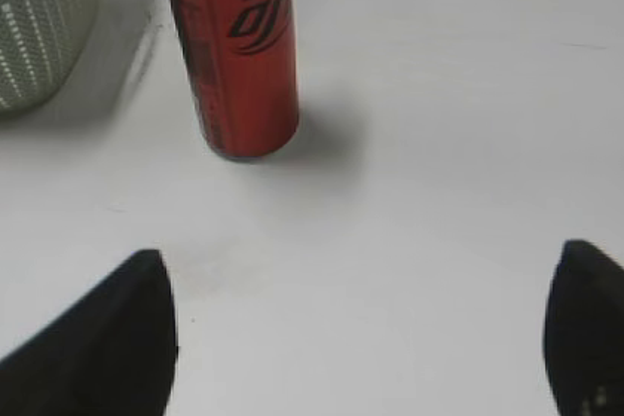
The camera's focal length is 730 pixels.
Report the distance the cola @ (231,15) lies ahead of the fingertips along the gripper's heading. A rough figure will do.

0.20 meters or so.

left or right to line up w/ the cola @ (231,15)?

Looks like left.

